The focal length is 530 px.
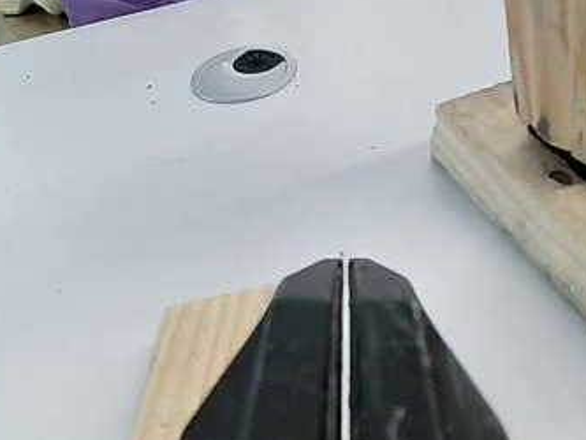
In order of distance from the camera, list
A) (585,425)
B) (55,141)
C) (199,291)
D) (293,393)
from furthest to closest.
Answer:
1. (55,141)
2. (199,291)
3. (585,425)
4. (293,393)

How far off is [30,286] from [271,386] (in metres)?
0.171

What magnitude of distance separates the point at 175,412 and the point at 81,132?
0.179 metres

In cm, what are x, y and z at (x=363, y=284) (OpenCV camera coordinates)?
(1.0, 1.0, 7.8)

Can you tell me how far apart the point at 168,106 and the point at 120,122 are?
25 mm

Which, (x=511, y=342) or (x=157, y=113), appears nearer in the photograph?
(x=511, y=342)

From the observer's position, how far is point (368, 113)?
254mm

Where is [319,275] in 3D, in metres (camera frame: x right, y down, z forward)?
(0.004, 0.009, 0.083)

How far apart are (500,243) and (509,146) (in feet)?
0.112

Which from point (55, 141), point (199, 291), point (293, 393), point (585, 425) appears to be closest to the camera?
point (293, 393)

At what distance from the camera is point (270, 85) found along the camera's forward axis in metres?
0.284

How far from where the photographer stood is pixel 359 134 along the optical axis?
9.55 inches

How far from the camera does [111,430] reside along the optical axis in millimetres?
158

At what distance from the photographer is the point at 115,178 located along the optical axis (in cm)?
24.6

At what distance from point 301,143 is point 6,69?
0.704ft

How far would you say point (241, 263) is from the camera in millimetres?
197

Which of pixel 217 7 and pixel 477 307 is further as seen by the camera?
pixel 217 7

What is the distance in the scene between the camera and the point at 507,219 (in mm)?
180

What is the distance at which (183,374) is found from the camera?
15.2 centimetres

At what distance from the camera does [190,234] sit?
0.696ft

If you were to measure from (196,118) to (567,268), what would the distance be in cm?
18.7

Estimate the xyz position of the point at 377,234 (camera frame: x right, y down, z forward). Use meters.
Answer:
(0.032, 0.006, 0.196)

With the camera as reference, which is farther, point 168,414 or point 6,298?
point 6,298
